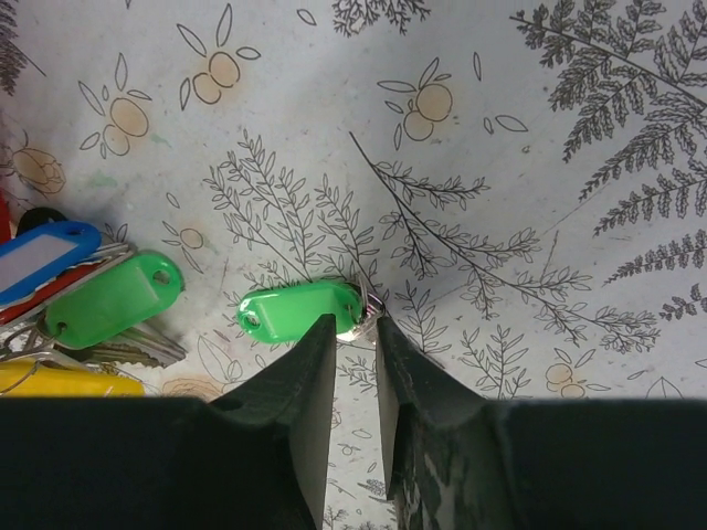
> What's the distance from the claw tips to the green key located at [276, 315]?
Measured at the fingertips, my distance to the green key located at [276, 315] is 31 mm.
